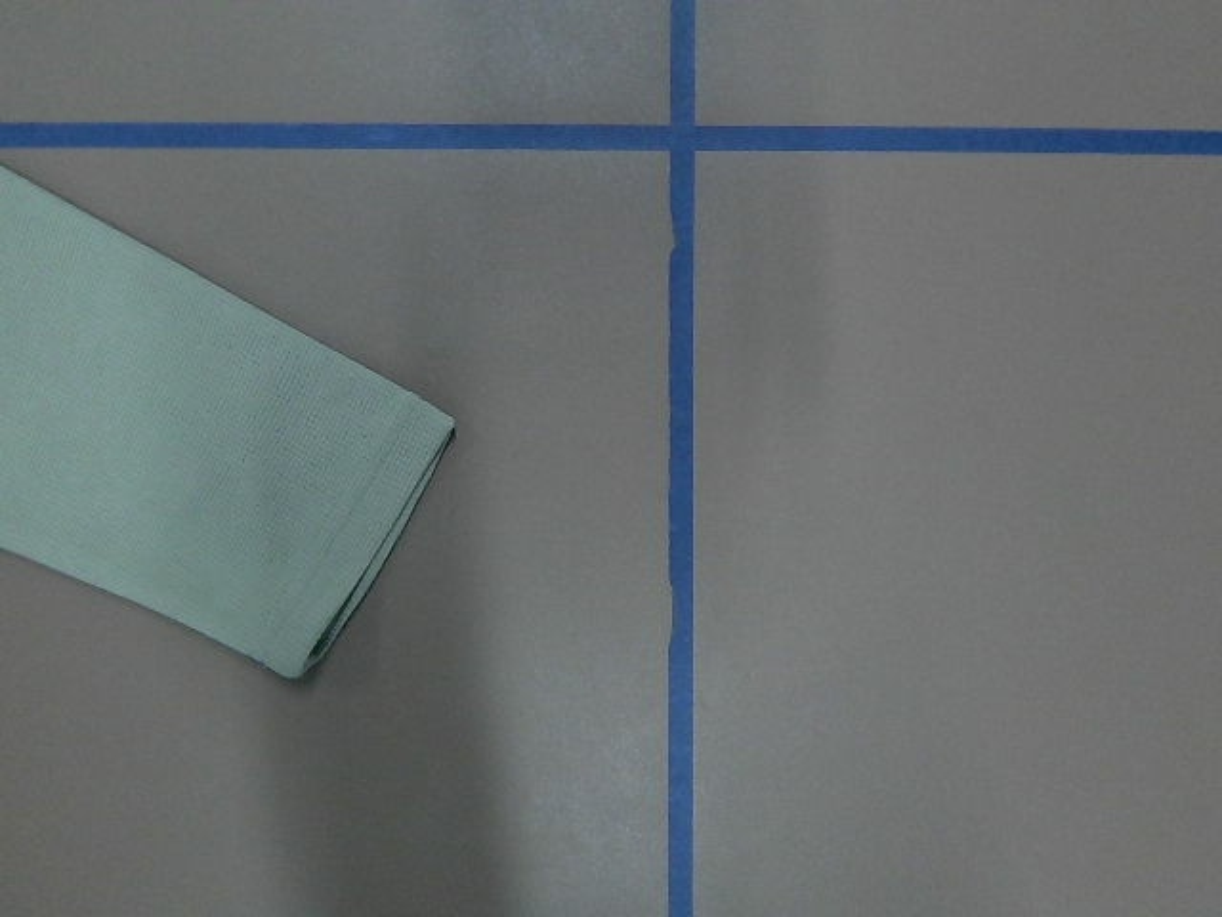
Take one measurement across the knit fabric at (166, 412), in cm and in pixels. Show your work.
Real size ≈ 13.0 cm
Edges: (76, 578), (231, 294)
Size in pixels = √((231 − 76)² + (578 − 294)²) = 324 px
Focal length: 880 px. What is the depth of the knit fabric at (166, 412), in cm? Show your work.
Distance from the camera = focal length × real size / size in pixels = 880 × 13.0 / 324 = 35.3 cm
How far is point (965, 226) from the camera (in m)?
0.36
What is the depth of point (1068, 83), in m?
0.36
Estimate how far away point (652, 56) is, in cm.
35.4
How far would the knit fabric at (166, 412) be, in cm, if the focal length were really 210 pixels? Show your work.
Distance from the camera = focal length × real size / size in pixels = 210 × 13.0 / 324 = 8.4 cm
